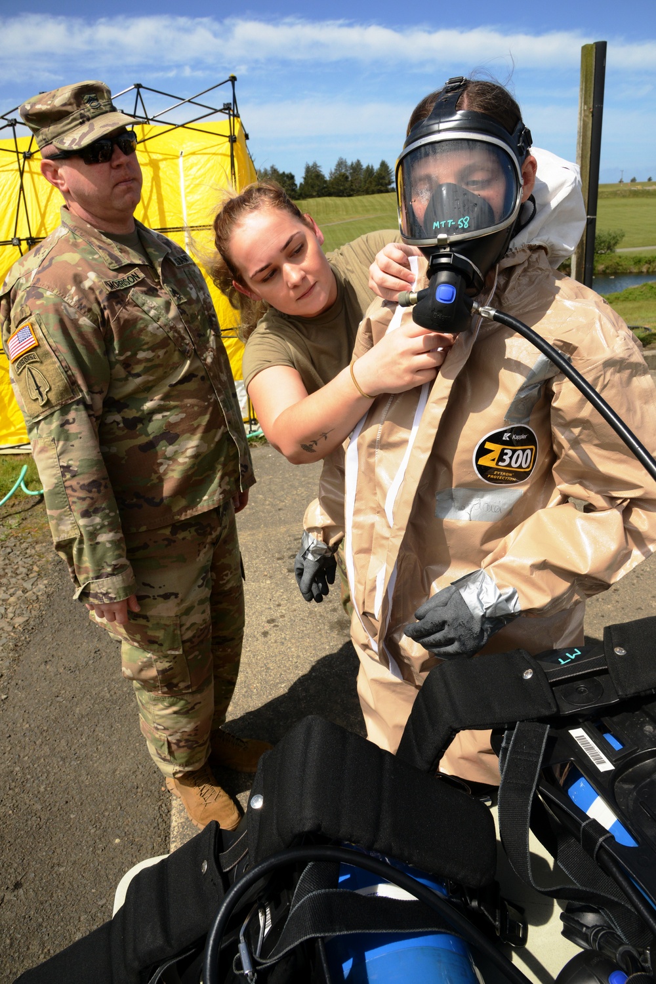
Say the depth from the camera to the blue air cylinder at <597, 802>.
1.00m

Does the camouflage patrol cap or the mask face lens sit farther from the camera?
the camouflage patrol cap

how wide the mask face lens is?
0.18m

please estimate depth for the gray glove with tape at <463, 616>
1.30m

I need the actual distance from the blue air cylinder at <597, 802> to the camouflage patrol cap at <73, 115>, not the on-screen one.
1.77m

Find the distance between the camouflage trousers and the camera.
2.02m

